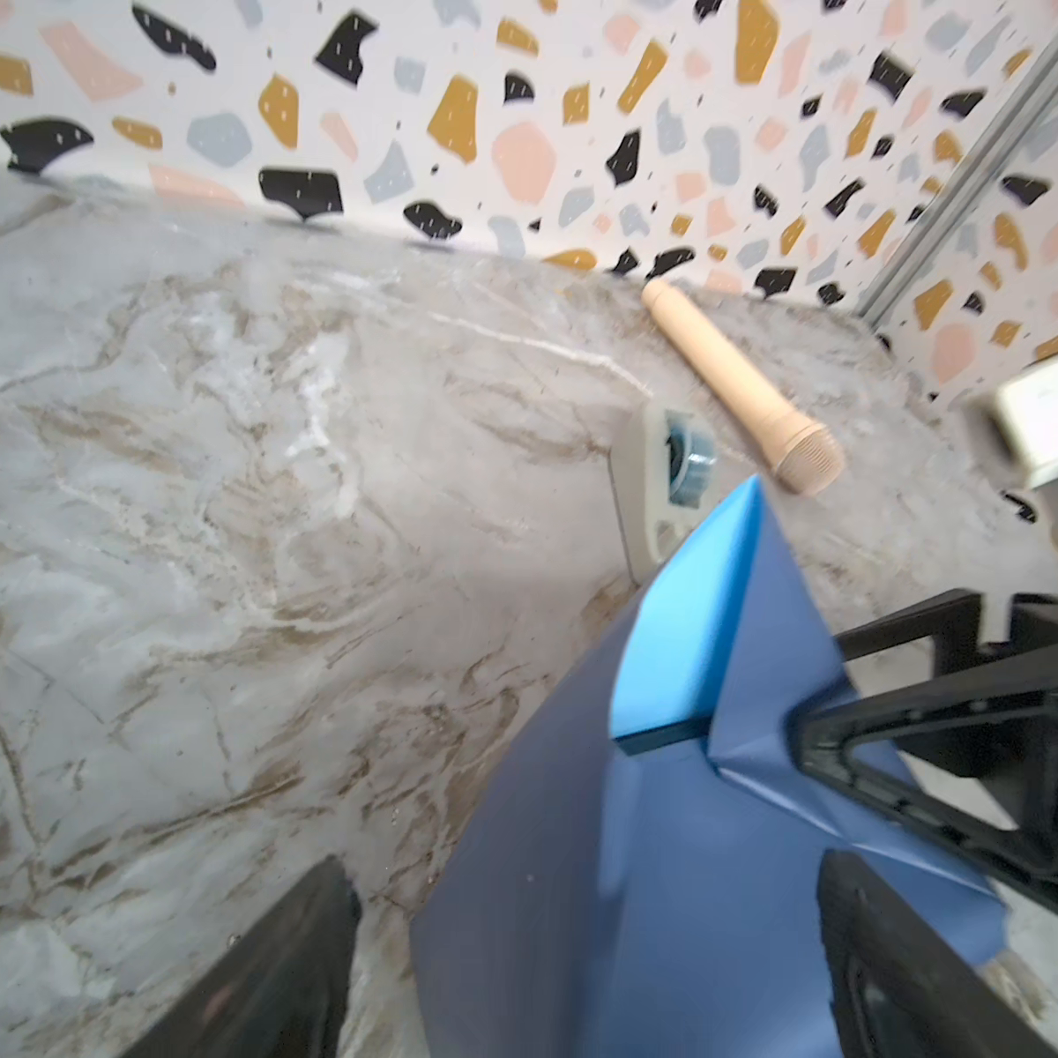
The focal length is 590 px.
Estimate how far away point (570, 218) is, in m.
0.548
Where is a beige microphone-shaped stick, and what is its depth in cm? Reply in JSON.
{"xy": [803, 453], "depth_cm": 44.8}
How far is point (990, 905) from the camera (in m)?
0.162
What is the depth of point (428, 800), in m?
0.254
